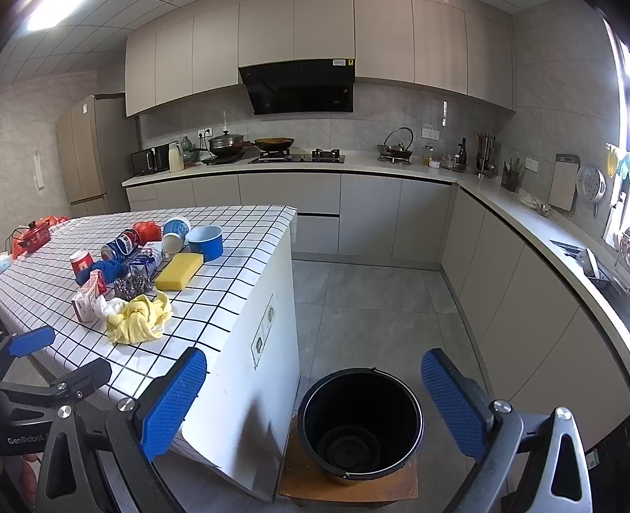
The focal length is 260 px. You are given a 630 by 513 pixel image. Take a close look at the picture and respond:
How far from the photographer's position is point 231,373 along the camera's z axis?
38.0 centimetres

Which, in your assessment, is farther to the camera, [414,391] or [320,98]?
[320,98]

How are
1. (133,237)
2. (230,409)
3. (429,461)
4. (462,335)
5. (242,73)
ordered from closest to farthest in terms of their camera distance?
(230,409), (133,237), (429,461), (462,335), (242,73)

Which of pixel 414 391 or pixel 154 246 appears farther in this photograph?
pixel 414 391

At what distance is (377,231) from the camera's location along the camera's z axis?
1.881 meters

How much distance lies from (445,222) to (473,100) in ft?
3.555

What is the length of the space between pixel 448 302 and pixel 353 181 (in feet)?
3.547

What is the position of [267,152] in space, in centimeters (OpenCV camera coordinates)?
(-38.1, -84.5, 193.9)

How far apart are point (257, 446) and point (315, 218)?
62.34 inches

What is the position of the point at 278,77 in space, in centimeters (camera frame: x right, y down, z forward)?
(-27.6, -138.7, 162.2)

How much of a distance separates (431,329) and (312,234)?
3.626 ft

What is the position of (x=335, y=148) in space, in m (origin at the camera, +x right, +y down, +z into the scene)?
(0.177, -0.932, 2.091)

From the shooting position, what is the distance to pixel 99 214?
184.7 centimetres

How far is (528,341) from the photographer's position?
74.3 centimetres

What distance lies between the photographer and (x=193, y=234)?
1.674ft

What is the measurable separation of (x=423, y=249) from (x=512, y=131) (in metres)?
1.285

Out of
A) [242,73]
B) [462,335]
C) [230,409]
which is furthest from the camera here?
[242,73]

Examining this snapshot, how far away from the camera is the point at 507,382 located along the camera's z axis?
2.706 ft

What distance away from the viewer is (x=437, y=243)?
1.845 m

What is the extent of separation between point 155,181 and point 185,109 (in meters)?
0.812

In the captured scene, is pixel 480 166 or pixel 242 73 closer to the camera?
pixel 242 73

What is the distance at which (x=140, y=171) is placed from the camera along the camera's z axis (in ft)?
6.478

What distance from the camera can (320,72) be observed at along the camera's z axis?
1567mm
